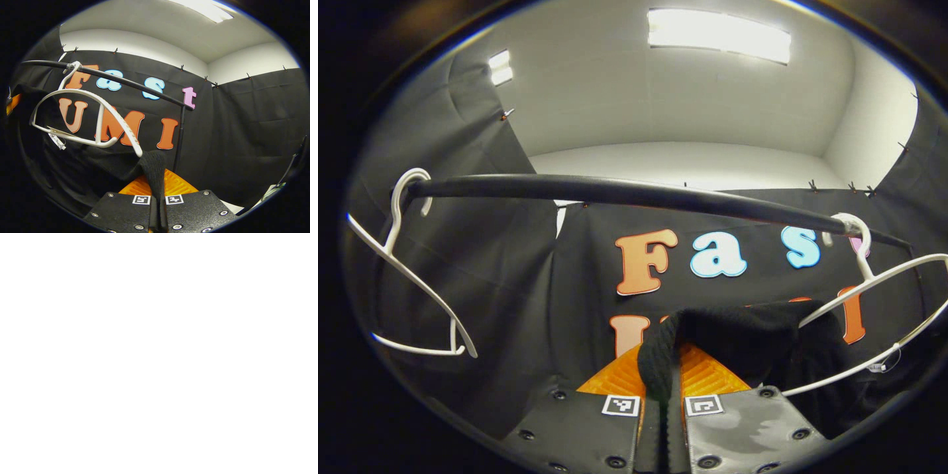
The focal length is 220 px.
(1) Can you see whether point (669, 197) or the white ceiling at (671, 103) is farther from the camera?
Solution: white ceiling at (671, 103)
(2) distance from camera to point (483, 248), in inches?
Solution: 22.8
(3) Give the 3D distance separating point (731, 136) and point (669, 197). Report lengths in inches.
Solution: 66.2
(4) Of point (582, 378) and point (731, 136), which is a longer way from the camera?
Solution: point (731, 136)
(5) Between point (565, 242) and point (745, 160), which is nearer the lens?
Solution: point (565, 242)
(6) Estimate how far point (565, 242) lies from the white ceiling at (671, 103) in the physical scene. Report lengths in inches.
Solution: 46.9
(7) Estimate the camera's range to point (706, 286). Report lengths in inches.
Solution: 28.6
